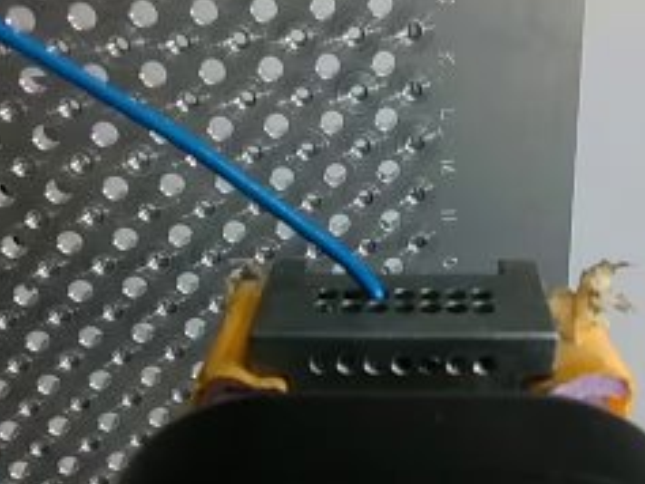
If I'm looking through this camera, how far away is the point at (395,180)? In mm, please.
317 millimetres

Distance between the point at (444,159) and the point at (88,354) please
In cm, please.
16.5 centimetres

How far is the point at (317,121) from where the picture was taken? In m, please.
0.309 metres

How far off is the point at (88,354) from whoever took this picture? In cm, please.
34.5 centimetres

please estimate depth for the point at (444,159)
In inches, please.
12.4 inches

